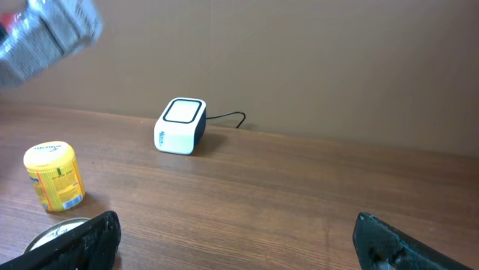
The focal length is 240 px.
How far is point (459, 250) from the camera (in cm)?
32.1
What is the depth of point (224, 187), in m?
0.42
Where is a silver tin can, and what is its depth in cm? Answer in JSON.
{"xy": [50, 232], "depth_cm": 27.9}
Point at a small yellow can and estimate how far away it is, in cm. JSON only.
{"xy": [49, 158], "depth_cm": 32.6}
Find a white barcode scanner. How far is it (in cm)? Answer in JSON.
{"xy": [180, 126], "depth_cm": 50.6}
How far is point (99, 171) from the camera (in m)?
0.45
